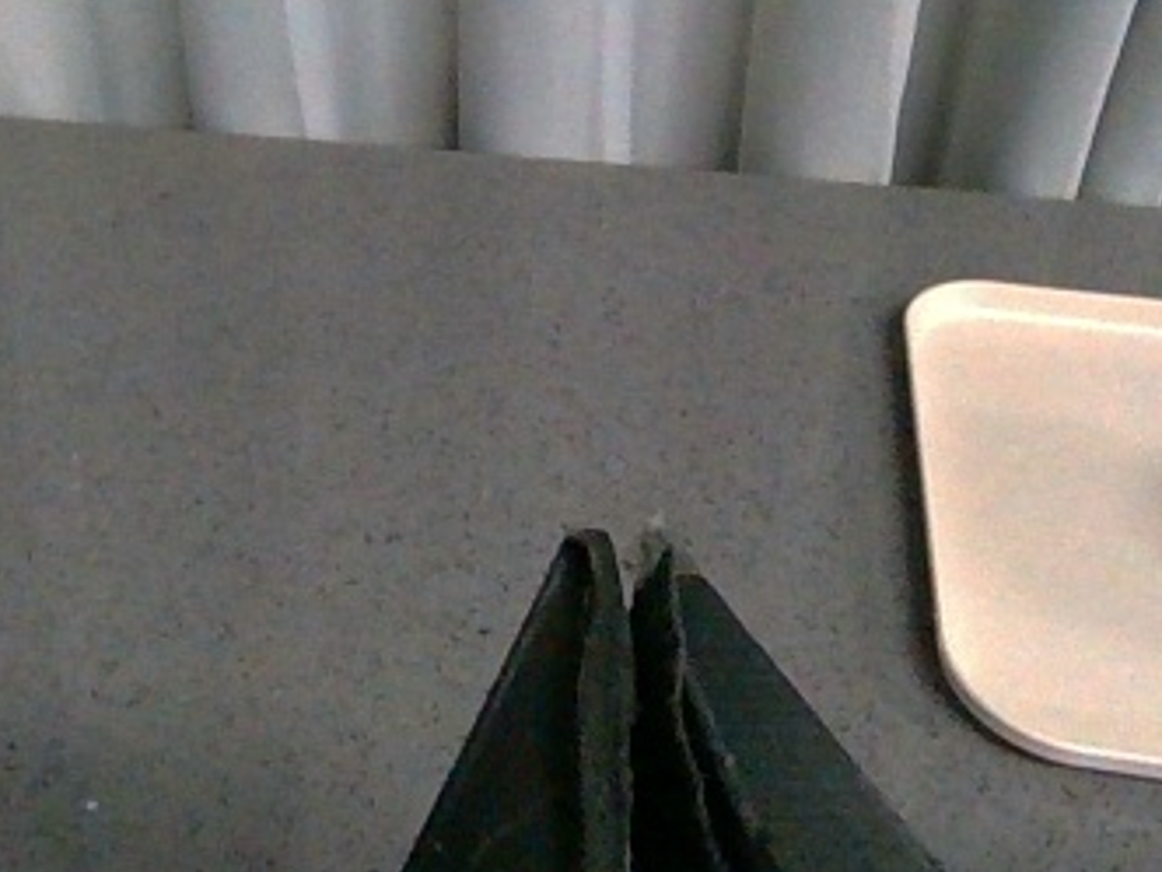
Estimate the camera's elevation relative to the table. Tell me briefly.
The lens's height over the table is 28.7 centimeters.
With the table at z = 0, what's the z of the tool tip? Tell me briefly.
To bring its tips level with the table, the hand must descend 21.7 centimeters.
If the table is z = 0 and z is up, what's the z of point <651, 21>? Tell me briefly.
Measured up from the table, point <651, 21> is at 6.8 centimeters.
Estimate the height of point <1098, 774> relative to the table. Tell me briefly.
Point <1098, 774> is 0.0 centimeters above the table.
